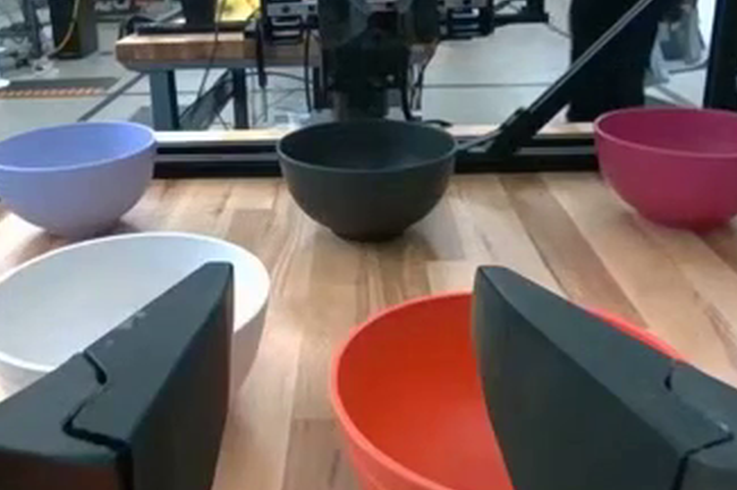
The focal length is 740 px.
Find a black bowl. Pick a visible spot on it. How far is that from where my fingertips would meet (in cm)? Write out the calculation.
Where the fingertips would meet: pixel (368, 302), depth ≈ 11.0 cm
Black bowl: pixel (373, 191), depth ≈ 55.7 cm
Forward = object depth − fingertip depth = 55.7 − 11.0 = 44.7 cm
Right of the fingertips ≈ 4.5 cm
Down from the fingertips ≈ -0.6 cm
Straight-line distance = √(forward² + right² + down²) = √(44.7² + 4.5² + (-0.6)²) = 44.9 cm
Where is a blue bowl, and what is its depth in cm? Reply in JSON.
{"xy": [71, 171], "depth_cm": 59.2}
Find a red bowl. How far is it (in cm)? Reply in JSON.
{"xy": [409, 402], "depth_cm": 35.8}
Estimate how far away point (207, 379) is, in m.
0.087
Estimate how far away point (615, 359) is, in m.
0.074
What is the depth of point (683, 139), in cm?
66.6
